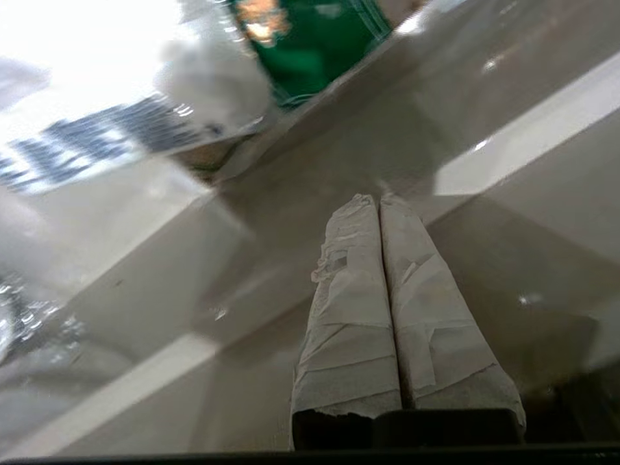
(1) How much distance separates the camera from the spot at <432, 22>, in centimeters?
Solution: 18.7 centimeters
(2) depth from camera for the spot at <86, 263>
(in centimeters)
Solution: 32.9 centimeters
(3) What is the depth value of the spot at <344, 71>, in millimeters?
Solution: 191 millimeters
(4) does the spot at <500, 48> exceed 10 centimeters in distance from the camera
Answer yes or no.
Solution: yes
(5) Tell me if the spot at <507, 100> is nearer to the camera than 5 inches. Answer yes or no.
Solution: no
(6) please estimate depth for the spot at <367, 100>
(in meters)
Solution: 0.223 meters
